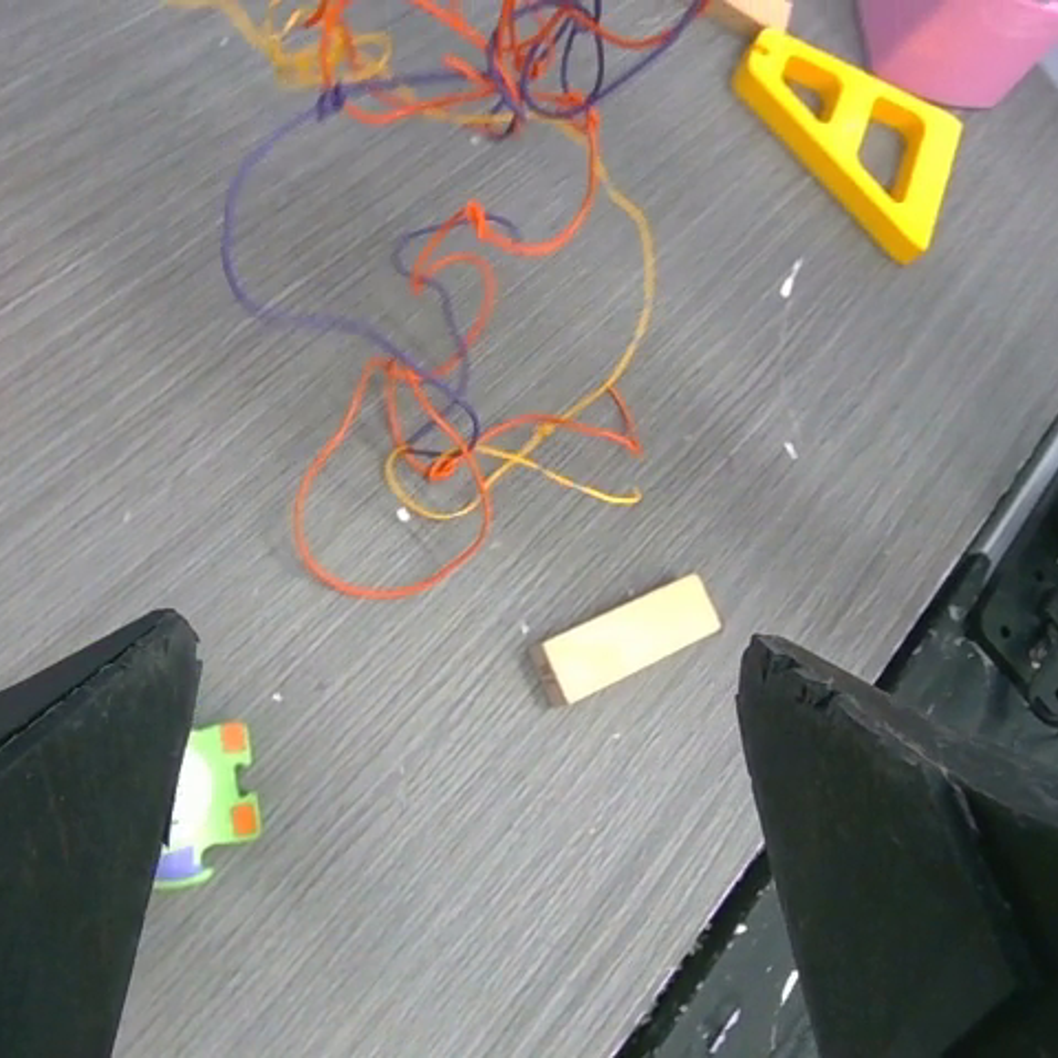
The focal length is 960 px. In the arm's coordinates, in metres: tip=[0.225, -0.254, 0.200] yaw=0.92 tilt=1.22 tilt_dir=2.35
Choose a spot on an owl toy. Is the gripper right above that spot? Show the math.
Owl toy: at (206, 805)
Where the gripper would land: (278, 753)
Offset right in the image ≈ -0.024 m
Offset up in the image ≈ -0.017 m
Image right, in the arm's axes = (cos(yaw), sin(yaw)) = (cos(0.92), sin(0.92)) = (0.606, 0.796)
Image up, in the arm's axes = (-sin(yaw), cos(yaw)) = (-0.796, 0.606)
Move = offset right × image right + offset up × image up = -0.024 × (0.606, 0.796) + (-0.017) × (-0.796, 0.606) = (-0.001, -0.029) m
Goal = tip + move = (0.225, -0.254) + (-0.001, -0.029) = (0.224, -0.283) m
Distance to move = √((-0.001)² + (-0.029)²) = 0.029 m
Lined up (within 0.02 m)? 0.029 ≥ 0.02, so no
